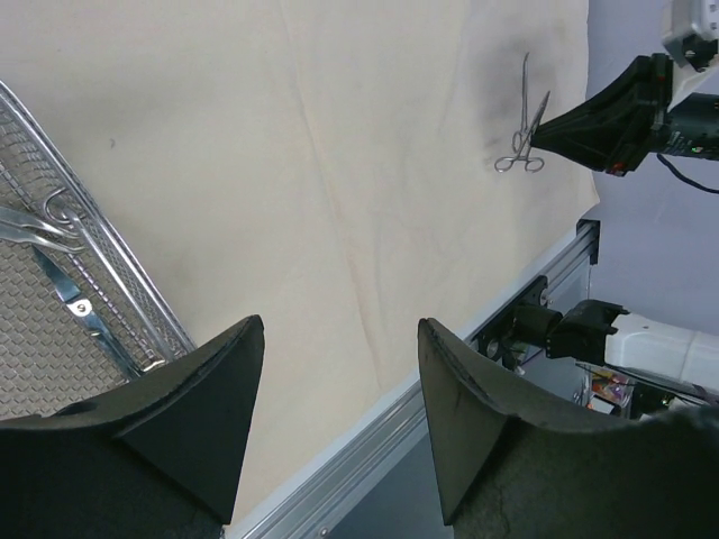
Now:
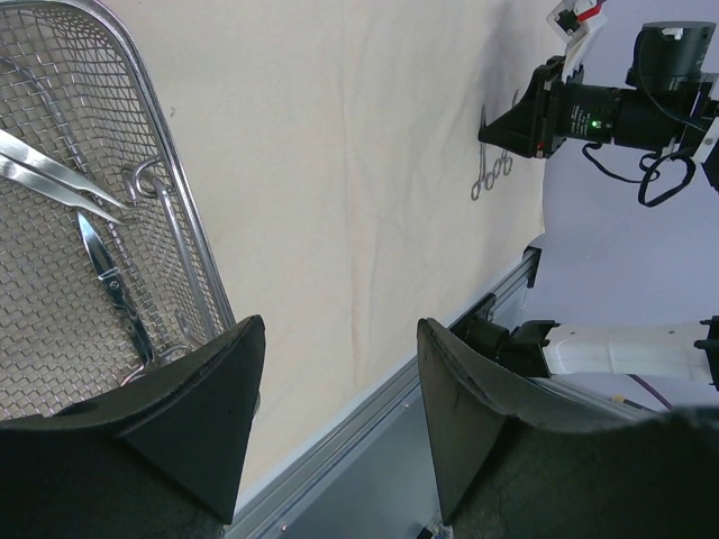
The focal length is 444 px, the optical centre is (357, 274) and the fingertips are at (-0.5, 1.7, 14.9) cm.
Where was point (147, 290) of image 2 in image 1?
[120, 310]
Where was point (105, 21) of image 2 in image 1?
out of view
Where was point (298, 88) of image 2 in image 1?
[244, 98]
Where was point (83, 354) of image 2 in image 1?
[66, 374]
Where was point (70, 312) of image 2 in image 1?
[45, 338]
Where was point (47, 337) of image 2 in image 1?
[27, 361]
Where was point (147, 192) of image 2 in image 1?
[61, 220]
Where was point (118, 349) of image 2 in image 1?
[100, 367]
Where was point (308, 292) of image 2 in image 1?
[300, 296]
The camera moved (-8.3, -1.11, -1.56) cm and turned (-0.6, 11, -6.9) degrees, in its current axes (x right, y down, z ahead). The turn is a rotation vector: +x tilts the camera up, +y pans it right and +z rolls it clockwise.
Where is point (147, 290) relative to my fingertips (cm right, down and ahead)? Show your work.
In image 1: (120, 310)
Lens distortion: small
Without the rotation = (120, 310) rotated by (0.6, -11, 6.9) degrees = (-6, 272)
Parallax in x = -6 - 147 = -153 px
Pixels from centre = -6 - 357 = -363 px
Depth = (focal length * move right - pixels from centre * move ahead) / parallax = (444 * (-8.3) - (-363) * (-1.56)) / (-153) = (-3685.2 - 566.28) / (-153) = -4251.48 / (-153) = 27.8 cm
Right of the camera: about -13.3 cm
Down from the camera: about 1.0 cm
From the fingertips = (right, down, depth) - fingertips = (-13.3, 1.0, 27.8) - (-0.5, 1.7, 14.9) = (-12.8, -0.7, 12.9) cm
Is that point where the fingertips would close? no
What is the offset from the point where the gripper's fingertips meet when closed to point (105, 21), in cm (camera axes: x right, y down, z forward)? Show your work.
In image 1: out of view, so can't triangulate
Depth: about 15.6 cm
Right of the camera: about -9.0 cm
Down from the camera: about -9.0 cm
From the fingertips = (right, down, depth) - fingertips = (-9.0, -9.0, 15.6) - (-0.5, 1.7, 14.9) = (-8.5, -10.7, 0.7) cm
Is that point where the fingertips would close? no
